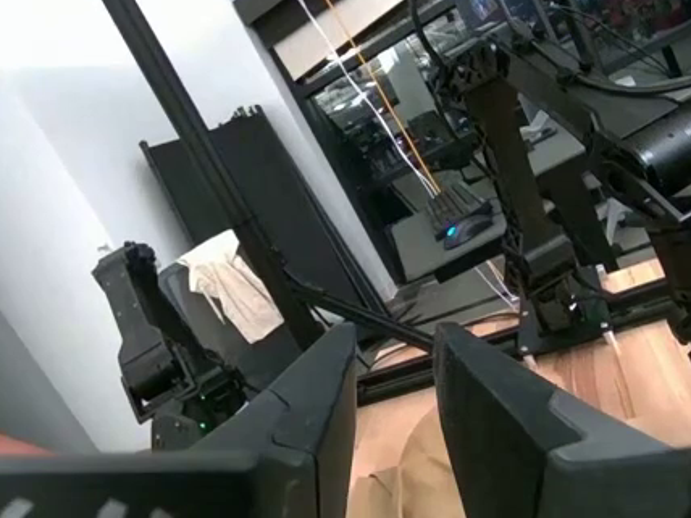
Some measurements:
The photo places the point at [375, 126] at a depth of 11.7 ft.
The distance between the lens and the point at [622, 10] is 9.7 ft.
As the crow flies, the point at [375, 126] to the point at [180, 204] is 4.6 ft.
